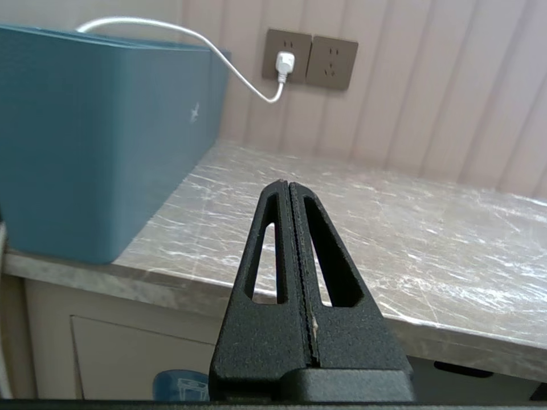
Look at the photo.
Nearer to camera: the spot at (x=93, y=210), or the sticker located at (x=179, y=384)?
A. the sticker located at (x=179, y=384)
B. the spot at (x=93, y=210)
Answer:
B
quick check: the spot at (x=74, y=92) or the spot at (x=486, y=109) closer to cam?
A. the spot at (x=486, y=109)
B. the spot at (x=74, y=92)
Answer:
B
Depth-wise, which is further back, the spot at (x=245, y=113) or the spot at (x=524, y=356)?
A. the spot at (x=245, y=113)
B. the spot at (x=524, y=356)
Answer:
A
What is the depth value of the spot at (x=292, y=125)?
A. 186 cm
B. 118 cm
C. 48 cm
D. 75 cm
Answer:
D
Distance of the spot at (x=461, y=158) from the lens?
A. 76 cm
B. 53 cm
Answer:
A
